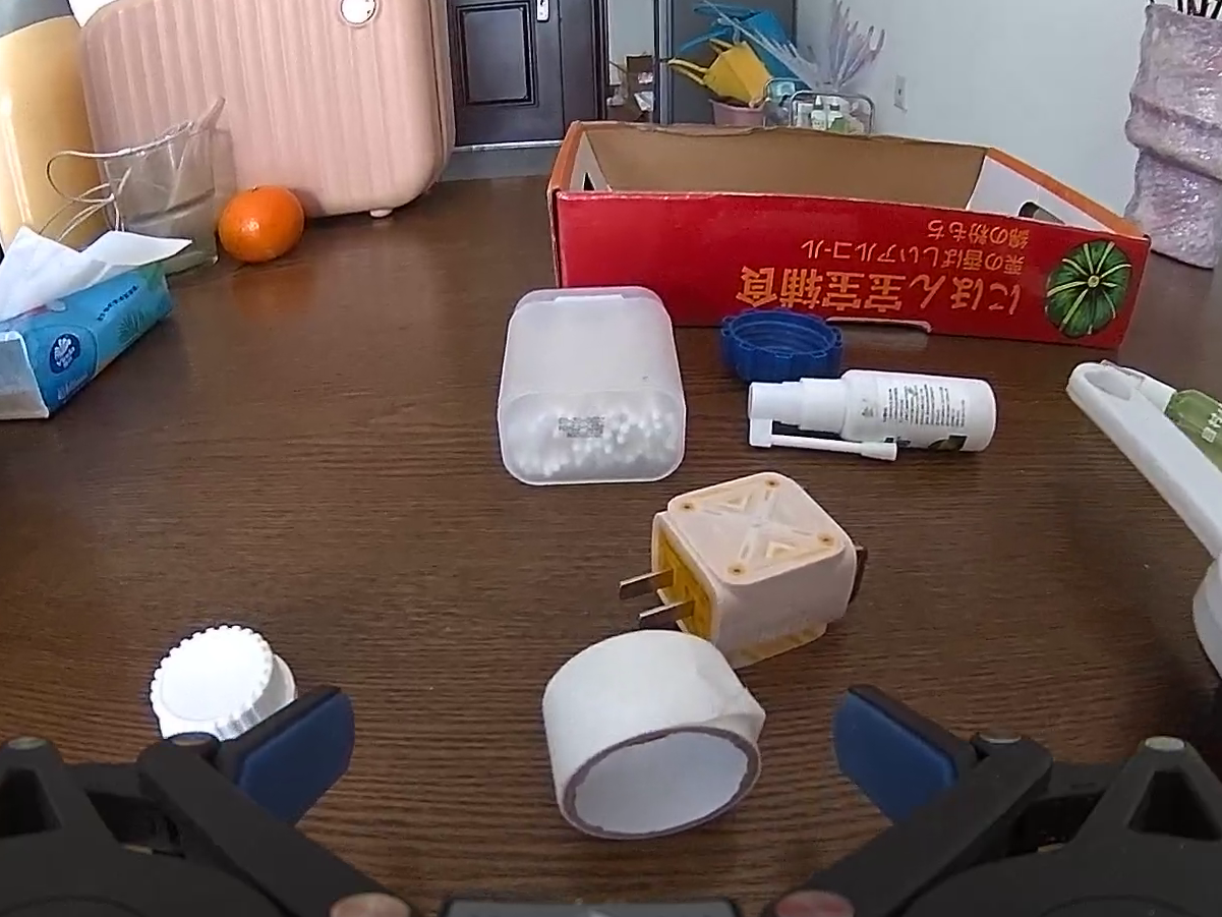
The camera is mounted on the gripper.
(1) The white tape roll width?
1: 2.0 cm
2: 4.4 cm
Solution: 2
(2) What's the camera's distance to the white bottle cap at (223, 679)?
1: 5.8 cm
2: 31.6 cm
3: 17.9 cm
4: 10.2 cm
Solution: 3
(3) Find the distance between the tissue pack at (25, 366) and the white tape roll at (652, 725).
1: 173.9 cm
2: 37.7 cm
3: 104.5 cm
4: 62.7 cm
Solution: 2
